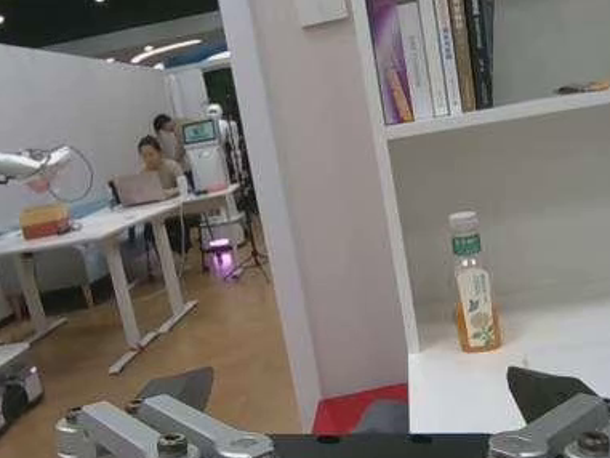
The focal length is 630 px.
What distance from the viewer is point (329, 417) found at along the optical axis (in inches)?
45.60

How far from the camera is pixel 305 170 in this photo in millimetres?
1168

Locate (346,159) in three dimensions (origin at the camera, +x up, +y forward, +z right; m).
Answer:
(0.127, 1.152, 0.077)

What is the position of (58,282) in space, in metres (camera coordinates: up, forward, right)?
(-0.395, 4.688, -1.804)

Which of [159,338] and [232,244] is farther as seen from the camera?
[232,244]

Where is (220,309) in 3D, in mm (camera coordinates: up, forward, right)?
(-527, 4127, -547)

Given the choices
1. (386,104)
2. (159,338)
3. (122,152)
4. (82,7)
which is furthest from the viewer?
(82,7)

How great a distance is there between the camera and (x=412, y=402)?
80.3 centimetres

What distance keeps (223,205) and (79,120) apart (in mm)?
1653

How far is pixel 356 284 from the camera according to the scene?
1194mm

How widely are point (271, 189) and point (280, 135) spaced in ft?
0.333

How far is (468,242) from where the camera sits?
89.2 centimetres

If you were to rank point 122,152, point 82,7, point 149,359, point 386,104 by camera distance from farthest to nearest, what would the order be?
point 82,7, point 122,152, point 149,359, point 386,104

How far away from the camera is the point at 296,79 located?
3.734 feet

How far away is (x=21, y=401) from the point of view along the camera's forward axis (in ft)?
9.564

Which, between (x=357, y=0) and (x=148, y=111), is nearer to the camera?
(x=357, y=0)

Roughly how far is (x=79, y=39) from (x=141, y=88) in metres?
0.827

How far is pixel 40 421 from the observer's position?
9.383 ft

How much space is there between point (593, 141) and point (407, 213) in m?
0.344

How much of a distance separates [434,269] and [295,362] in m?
0.325

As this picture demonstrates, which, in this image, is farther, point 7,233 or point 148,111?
point 148,111

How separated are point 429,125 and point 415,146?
9.38 inches

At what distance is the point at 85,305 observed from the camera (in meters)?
4.835
